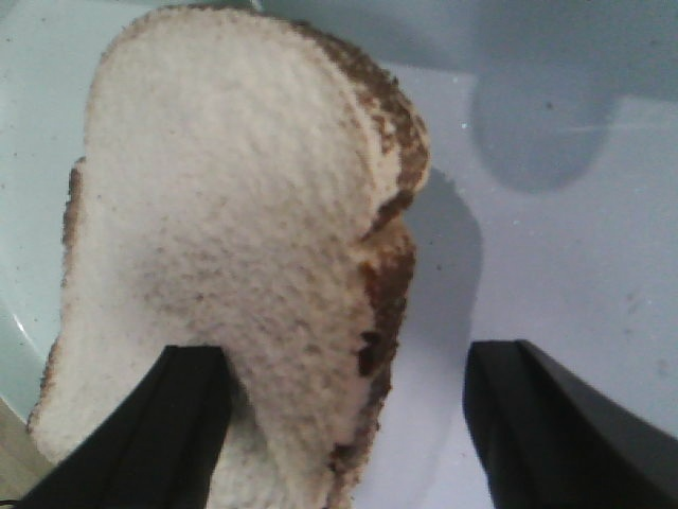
[request] Camera-to-spot at pixel (376, 79) range?
[reply] 10.2 cm
[request] Give the depth of the spot at pixel (580, 49) relative to the camera.
[reply] 11.8 cm
[request] Which one is farther, camera-wise: the spot at pixel (354, 163) or the spot at pixel (514, 265)?
[reply] The spot at pixel (514, 265)
[request] So how far away from us is the spot at pixel (606, 435) in this picture?
[reply] 7.6 cm
